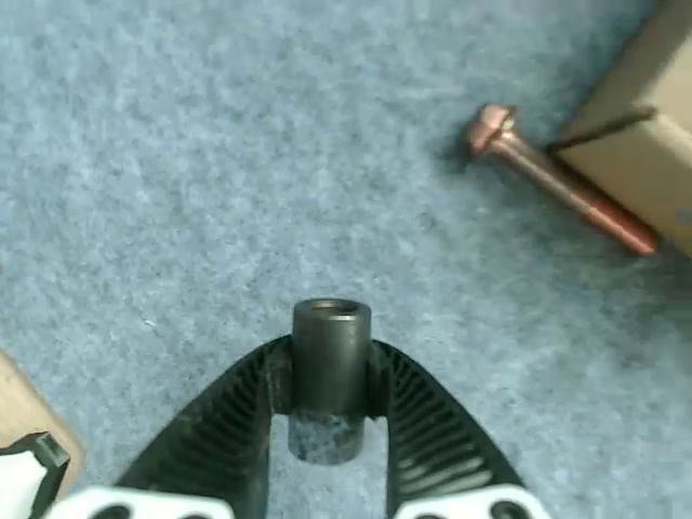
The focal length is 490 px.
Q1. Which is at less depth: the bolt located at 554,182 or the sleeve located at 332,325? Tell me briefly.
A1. Going with the sleeve.

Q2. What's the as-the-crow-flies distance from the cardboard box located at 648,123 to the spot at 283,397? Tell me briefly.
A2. Somewhere around 10.2 centimeters.

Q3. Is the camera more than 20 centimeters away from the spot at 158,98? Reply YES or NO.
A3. NO

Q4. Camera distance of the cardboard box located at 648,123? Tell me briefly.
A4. Around 10.8 centimeters.

